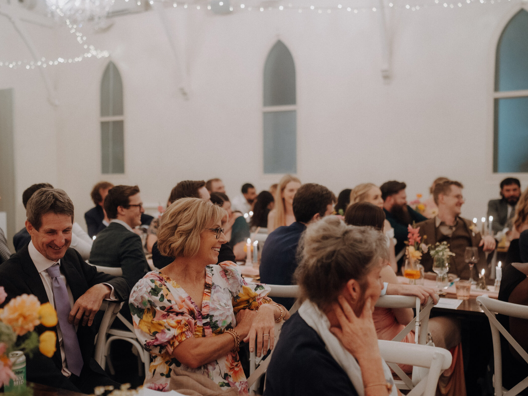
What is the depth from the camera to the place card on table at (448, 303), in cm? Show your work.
Edges: (434, 306), (463, 300)
Physical size across the line of sight ≈ 18.2 cm
Size in the image = sqrt((463 - 434)^2 + (306 - 300)^2) = 30 px
Focal length ≈ 470 px
Depth = focal length * physical size / size in the image = 470 * 18.2 / 30 = 285.1 cm
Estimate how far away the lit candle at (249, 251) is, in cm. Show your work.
Edges: (248, 238), (248, 265)
Physical size across the line of sight ≈ 24.9 cm
Size in the image = 265 - 238 = 27 px
Depth = focal length * physical size / size in the image = 470 * 24.9 / 27 = 433.4 cm
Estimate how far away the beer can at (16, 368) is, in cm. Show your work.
Edges: (14, 351), (14, 389)
Physical size across the line of sight ≈ 11.1 cm
Size in the image = 389 - 351 = 38 px
Depth = focal length * physical size / size in the image = 470 * 11.1 / 38 = 137.3 cm
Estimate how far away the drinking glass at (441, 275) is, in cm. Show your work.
Edges: (440, 256), (440, 294)
Physical size across the line of sight ≈ 27.6 cm
Size in the image = 294 - 256 = 38 px
Depth = focal length * physical size / size in the image = 470 * 27.6 / 38 = 341.4 cm
